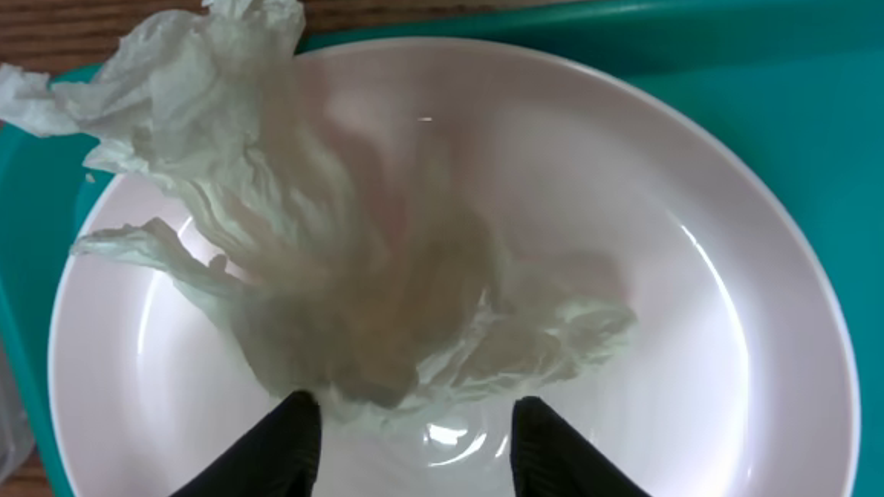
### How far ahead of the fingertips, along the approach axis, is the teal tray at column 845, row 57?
Roughly 4.2 centimetres.

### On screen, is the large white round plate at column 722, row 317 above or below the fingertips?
Above.

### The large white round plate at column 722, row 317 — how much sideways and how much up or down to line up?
Right: 7.0 centimetres and up: 0.8 centimetres.

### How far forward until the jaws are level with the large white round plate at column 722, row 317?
Roughly 2.2 centimetres.

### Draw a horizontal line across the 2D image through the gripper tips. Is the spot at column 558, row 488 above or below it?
Below.

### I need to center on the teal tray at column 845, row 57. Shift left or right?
Right.

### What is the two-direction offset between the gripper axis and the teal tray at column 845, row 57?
Right: 9.3 centimetres and up: 6.1 centimetres.

